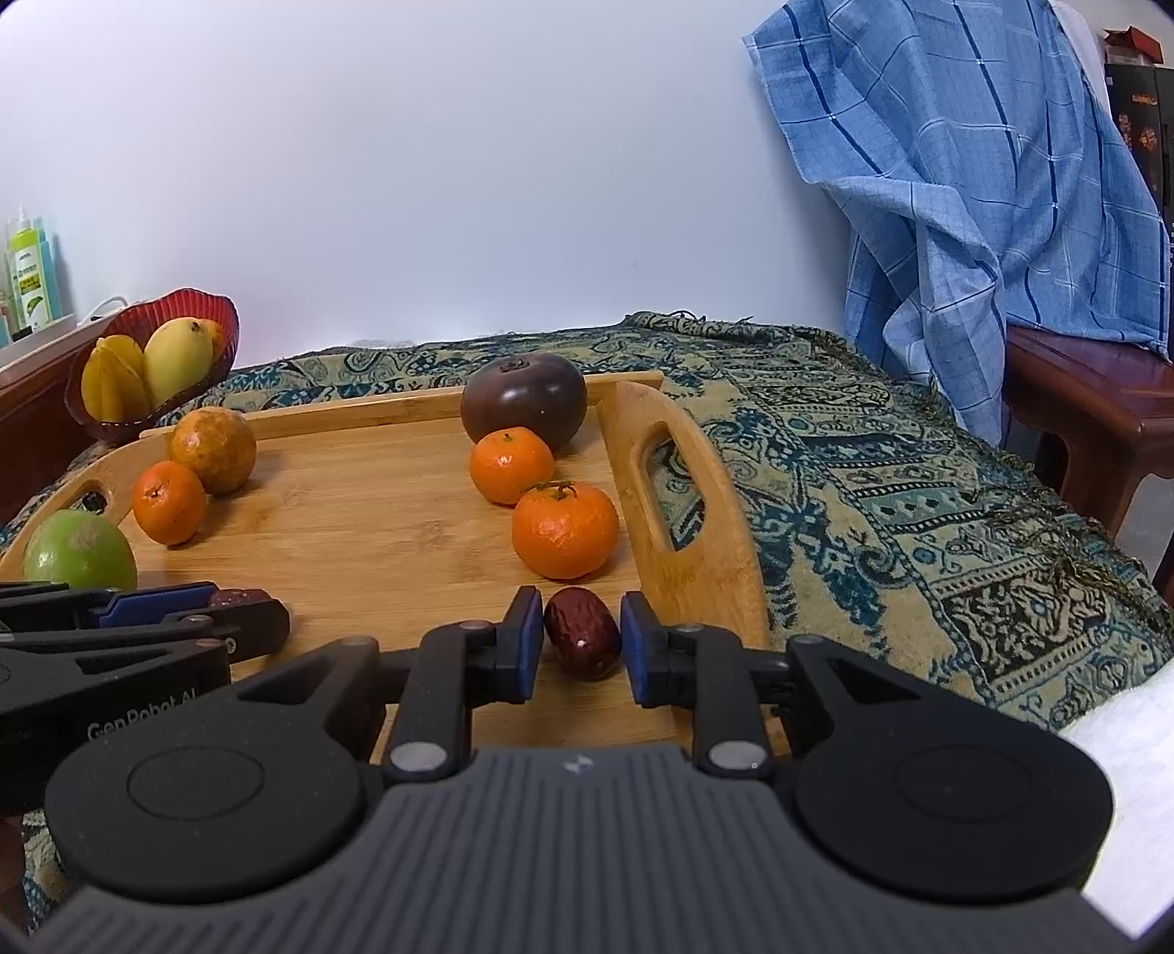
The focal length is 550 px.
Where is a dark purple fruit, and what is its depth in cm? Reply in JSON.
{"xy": [540, 392], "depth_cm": 26.3}
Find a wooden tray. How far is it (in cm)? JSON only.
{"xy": [360, 521], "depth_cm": 24.2}
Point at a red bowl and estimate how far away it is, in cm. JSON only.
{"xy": [140, 319], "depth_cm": 48.4}
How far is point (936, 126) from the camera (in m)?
0.408
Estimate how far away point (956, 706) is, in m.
0.058
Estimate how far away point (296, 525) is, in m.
0.239
